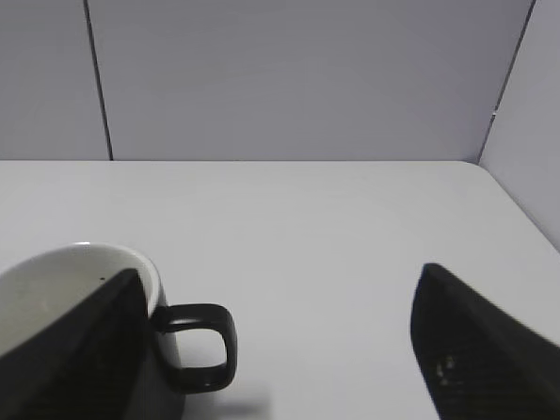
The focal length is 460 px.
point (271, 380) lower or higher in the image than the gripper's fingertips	Lower.
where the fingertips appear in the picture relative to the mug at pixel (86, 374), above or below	Above.
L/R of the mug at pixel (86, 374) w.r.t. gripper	Left.
